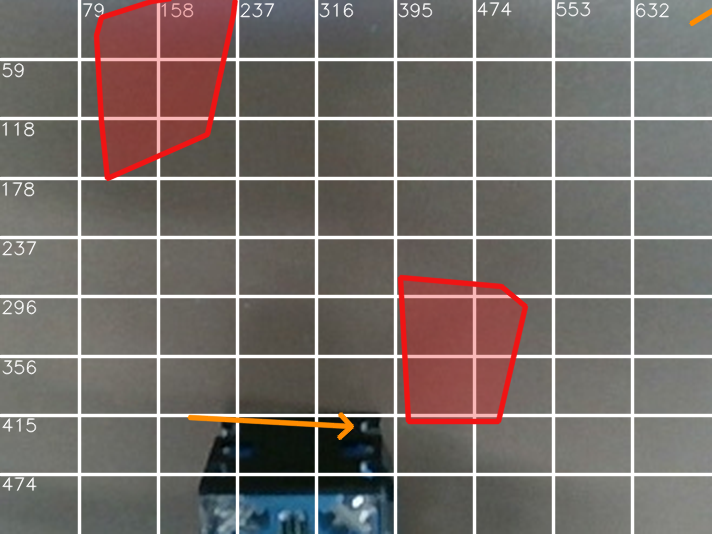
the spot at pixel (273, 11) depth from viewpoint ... 140 mm
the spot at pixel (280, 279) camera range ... 155 mm
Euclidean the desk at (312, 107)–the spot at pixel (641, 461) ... 96 mm
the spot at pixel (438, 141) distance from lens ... 147 mm
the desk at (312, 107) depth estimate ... 145 mm
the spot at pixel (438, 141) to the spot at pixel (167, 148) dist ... 47 mm
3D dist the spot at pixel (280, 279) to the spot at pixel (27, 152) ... 50 mm
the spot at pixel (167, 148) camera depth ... 147 mm
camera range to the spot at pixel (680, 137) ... 147 mm
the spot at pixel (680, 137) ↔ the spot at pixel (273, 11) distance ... 71 mm
